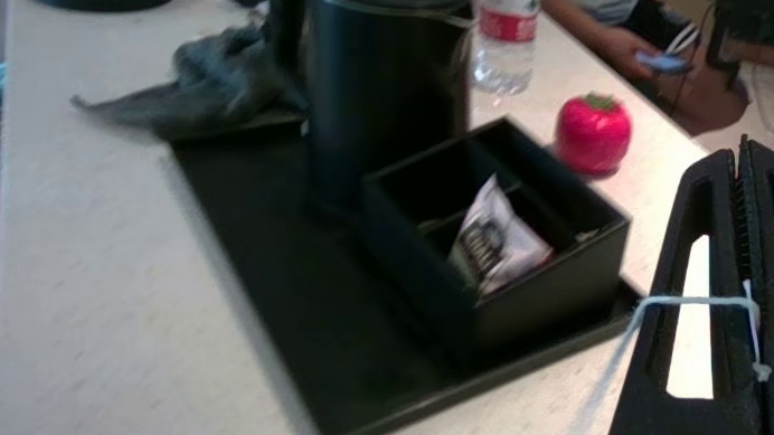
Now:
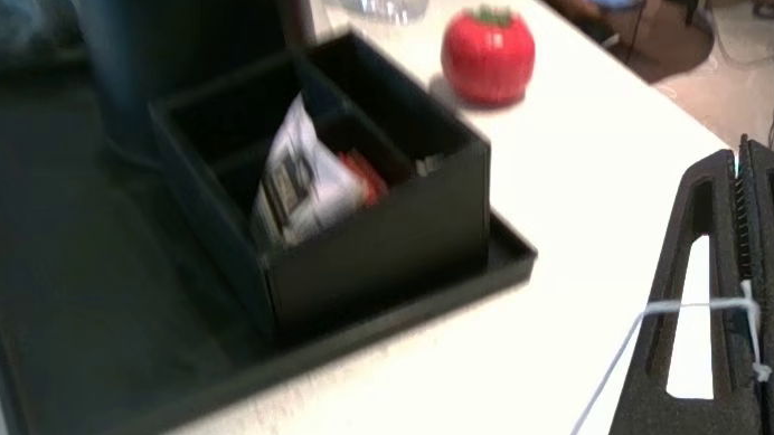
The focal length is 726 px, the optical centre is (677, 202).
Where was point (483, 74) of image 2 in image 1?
[592, 149]
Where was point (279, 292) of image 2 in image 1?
[481, 327]
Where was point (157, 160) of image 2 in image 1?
[349, 214]
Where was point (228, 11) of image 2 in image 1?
[422, 104]
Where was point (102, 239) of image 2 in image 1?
[323, 277]
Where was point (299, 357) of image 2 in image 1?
[490, 376]
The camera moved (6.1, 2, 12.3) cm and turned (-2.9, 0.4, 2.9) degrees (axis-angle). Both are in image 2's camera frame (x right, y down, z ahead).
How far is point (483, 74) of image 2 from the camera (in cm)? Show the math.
Same point in image 1: (592, 149)
Lens distortion: small
Corrected for the turn = (592, 149) rotated by (2.9, -0.4, -2.9) degrees = (583, 116)
Parallax in x = 583 - 483 = 100 px
Pixels from centre = 583 - 677 = -94 px
Depth = (focal length * move right - pixels from centre * move ahead) / parallax = (726 * 6.1 - (-94) * 12.3) / 100 = (4428.6 - (-1156.2)) / 100 = 5584.8 / 100 = 55.8 cm
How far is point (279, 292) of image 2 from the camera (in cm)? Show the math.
Same point in image 1: (481, 327)
Lens distortion: small
Corrected for the turn = (481, 327) rotated by (2.9, -0.4, -2.9) degrees = (483, 299)
Parallax in x = 483 - 279 = 204 px
Pixels from centre = 483 - 677 = -194 px
Depth = (focal length * move right - pixels from centre * move ahead) / parallax = (726 * 6.1 - (-194) * 12.3) / 204 = (4428.6 - (-2386.2)) / 204 = 6814.8 / 204 = 33.4 cm
